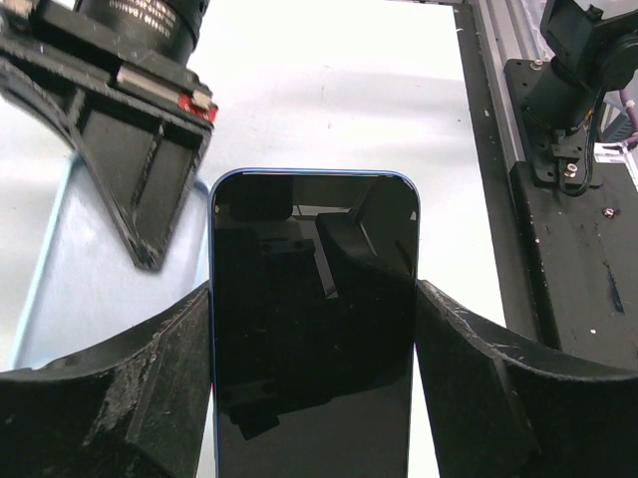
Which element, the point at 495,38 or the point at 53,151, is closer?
the point at 53,151

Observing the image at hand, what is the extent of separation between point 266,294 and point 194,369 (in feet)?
0.11

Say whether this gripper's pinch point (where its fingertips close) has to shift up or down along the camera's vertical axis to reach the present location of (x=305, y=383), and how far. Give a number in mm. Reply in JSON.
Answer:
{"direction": "down", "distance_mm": 31}

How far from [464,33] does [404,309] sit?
1.801 ft

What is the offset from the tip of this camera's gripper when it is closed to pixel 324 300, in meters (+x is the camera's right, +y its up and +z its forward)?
(0.003, -0.002, -0.016)

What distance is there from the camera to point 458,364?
99mm

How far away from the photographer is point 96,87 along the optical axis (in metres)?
0.18

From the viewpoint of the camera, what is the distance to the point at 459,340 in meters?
0.10

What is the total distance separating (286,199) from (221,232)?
24 mm

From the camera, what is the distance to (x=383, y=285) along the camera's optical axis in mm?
136

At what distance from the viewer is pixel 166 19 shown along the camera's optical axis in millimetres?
201

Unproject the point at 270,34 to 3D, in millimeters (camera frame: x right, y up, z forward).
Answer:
(-70, 280, 520)

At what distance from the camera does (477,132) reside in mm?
445

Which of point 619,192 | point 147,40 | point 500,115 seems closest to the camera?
point 147,40

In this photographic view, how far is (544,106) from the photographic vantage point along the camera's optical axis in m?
0.41

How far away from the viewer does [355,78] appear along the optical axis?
0.48 m

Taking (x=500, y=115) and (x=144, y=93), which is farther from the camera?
(x=500, y=115)

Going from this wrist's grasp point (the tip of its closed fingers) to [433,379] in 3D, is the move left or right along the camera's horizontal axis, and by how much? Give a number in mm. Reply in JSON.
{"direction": "right", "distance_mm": 36}

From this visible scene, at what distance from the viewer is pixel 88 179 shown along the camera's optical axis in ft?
0.65

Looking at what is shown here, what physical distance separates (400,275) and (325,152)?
29.8 cm

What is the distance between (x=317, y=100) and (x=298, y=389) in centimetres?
38.9

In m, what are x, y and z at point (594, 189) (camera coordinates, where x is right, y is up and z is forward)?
(0.280, 0.054, 0.397)

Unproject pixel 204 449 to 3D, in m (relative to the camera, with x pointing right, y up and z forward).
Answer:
(-0.082, -0.145, 0.269)

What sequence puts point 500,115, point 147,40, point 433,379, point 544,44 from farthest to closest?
1. point 544,44
2. point 500,115
3. point 147,40
4. point 433,379

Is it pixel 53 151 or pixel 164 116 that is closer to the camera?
pixel 164 116

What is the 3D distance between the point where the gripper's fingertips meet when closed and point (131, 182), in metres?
0.12

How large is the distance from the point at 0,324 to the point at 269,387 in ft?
0.98
